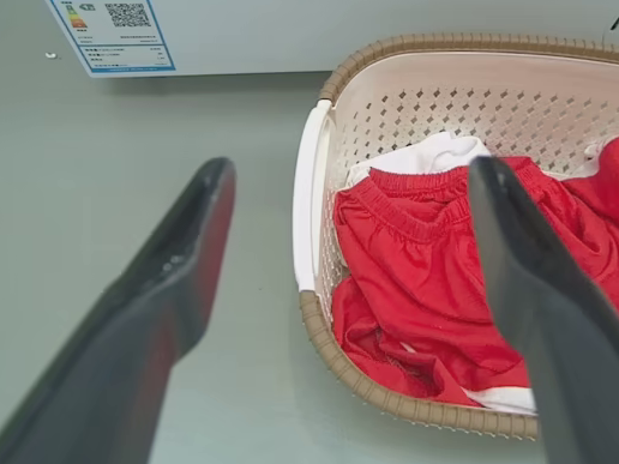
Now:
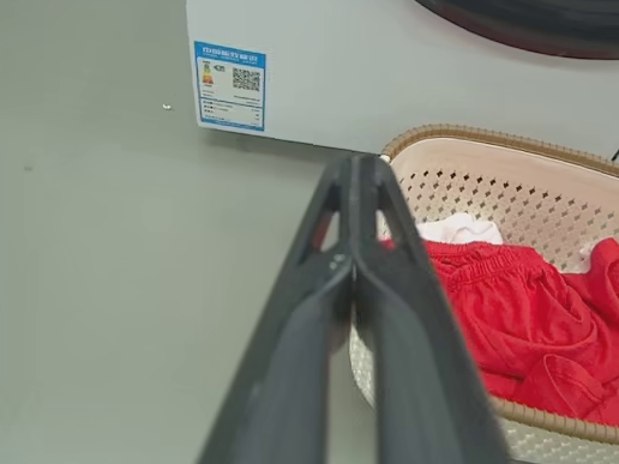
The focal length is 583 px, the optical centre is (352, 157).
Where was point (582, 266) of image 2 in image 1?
[589, 167]
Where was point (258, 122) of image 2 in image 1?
[165, 62]
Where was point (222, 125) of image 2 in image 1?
[122, 72]
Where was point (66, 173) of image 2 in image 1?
out of view
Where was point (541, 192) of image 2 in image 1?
[532, 95]
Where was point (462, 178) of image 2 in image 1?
[431, 94]
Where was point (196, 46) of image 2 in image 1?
out of view
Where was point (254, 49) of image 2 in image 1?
out of view
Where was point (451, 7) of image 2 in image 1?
out of view
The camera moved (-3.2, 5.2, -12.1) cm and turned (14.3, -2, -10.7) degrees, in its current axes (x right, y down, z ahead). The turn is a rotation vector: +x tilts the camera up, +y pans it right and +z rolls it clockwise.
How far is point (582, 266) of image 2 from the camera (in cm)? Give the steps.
Same point in image 1: (589, 167)
Lens distortion: small
With the camera's turn undone = (589, 167) rotated by (-14.3, 2, 10.7) degrees = (604, 366)
Shift in y = 366 − 266 = 100 px
Pixels from centre = 366 − 157 = 209 px
Depth = (focal length × move down − pixels from centre × move ahead) ÷ shift = (583 × 5.2 − 209 × (-12.1)) ÷ 100 = (3031.6 − (-2528.9)) ÷ 100 = 5560.5 ÷ 100 = 55.6 cm
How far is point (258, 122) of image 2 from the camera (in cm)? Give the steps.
Same point in image 1: (165, 62)
Lens distortion: small
With the camera's turn undone = (165, 62) rotated by (-14.3, 2, 10.7) degrees = (197, 178)
Shift in x = 197 − 258 = -61 px
Pixels from centre = 197 − 352 = -155 px
Depth = (focal length × move right − pixels from centre × move ahead) ÷ shift = (583 × (-3.2) − (-155) × (-12.1)) ÷ (-61) = (-1865.6 − 1875.5) ÷ (-61) = -3741.1 ÷ (-61) = 61.3 cm
